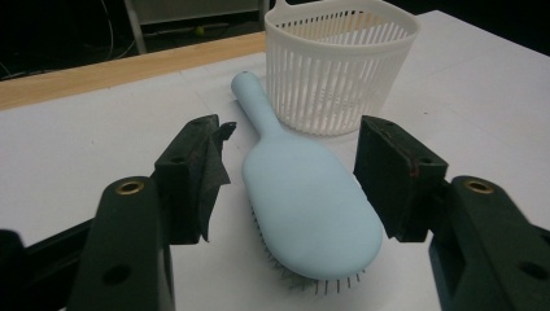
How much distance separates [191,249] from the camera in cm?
18.8

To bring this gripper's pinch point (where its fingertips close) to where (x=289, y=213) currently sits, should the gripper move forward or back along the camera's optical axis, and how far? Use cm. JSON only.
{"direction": "forward", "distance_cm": 5.7}

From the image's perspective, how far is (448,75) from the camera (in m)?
0.382

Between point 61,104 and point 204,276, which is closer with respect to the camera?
point 204,276

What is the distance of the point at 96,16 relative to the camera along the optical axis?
1.313 m

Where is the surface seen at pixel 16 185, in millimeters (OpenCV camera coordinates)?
(-198, 23, 213)

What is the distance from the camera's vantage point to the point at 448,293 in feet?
0.226

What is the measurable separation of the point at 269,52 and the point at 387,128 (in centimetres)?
16.9

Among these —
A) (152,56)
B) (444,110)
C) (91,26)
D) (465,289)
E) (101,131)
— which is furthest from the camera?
(91,26)

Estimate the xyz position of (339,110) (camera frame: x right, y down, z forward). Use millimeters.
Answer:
(56, -40, 247)

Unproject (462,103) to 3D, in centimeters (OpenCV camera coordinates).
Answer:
(22.7, -6.4, 33.9)

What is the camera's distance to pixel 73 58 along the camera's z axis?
141.4cm

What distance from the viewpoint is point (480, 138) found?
29.4 cm

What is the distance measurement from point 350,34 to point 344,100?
0.355 feet

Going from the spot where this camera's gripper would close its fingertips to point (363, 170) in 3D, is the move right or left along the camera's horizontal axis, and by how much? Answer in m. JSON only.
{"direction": "right", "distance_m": 0.029}

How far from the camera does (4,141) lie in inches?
9.58

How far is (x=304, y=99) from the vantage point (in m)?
0.244

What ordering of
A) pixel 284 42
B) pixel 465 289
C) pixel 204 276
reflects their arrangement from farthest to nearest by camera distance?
pixel 284 42 > pixel 204 276 > pixel 465 289

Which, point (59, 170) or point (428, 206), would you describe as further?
point (59, 170)

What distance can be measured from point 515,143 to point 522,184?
6.3cm

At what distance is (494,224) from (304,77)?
186mm

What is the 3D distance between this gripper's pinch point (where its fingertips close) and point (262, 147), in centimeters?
10.4

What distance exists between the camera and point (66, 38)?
132.3cm

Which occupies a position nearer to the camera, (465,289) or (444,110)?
(465,289)

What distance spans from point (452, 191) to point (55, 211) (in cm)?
24.2

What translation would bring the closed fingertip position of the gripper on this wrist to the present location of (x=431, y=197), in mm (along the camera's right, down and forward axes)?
(40, 17, -27)

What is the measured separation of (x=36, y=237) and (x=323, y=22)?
0.295 meters
